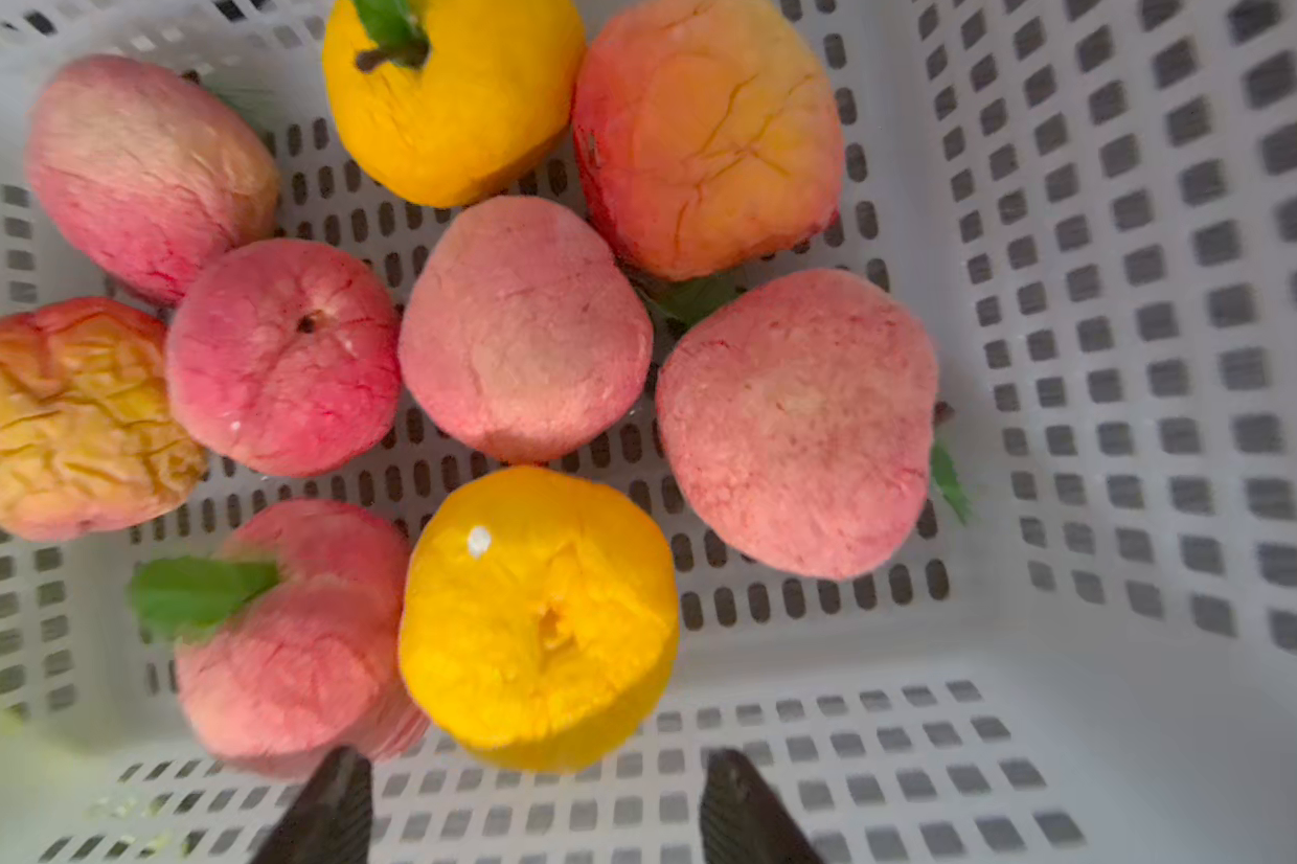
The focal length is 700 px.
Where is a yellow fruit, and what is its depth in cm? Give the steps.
Pixel: (540, 591)
Endpoints: (406, 594), (676, 648)
Size in pixels = √((676 − 406)² + (648 − 594)²) = 275 px
Actual size ≈ 6.1 cm
Depth = focal length × actual size ÷ size in pixels = 700 × 6.1 ÷ 275 = 15.5 cm
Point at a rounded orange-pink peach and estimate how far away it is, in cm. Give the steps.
Pixel: (525, 338)
Endpoints: (443, 234), (597, 434)
Size in pixels = √((597 − 443)² + (434 − 234)²) = 252 px
Actual size ≈ 5.7 cm
Depth = focal length × actual size ÷ size in pixels = 700 × 5.7 ÷ 252 = 15.8 cm
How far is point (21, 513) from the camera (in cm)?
18.3
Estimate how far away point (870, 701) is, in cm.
18.7
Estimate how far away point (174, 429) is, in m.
0.196
